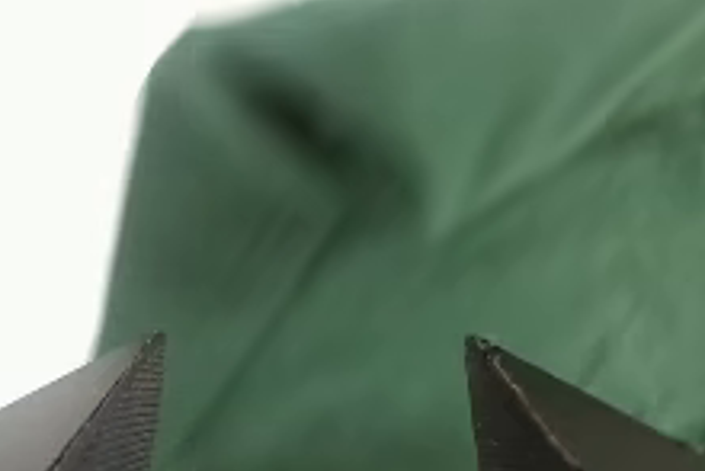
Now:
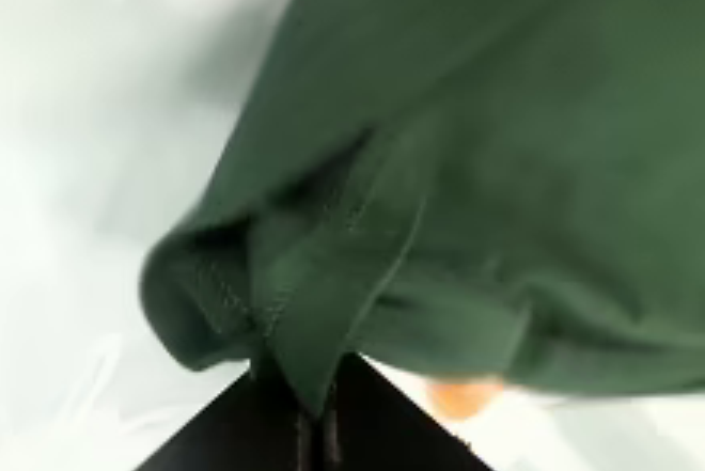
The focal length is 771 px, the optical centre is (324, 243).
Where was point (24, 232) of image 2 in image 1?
out of view
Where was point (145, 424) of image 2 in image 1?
out of view
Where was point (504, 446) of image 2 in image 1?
out of view
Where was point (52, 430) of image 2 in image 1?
out of view
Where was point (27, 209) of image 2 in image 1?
out of view
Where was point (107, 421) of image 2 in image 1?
out of view
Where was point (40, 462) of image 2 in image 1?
out of view
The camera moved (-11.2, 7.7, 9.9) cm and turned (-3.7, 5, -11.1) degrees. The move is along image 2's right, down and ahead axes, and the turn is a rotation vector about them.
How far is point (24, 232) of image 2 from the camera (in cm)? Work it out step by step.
Same point in image 1: out of view, so can't triangulate
Depth ~ 18.1 cm
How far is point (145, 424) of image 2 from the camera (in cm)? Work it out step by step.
Same point in image 1: out of view, so can't triangulate
Depth ~ 22.9 cm
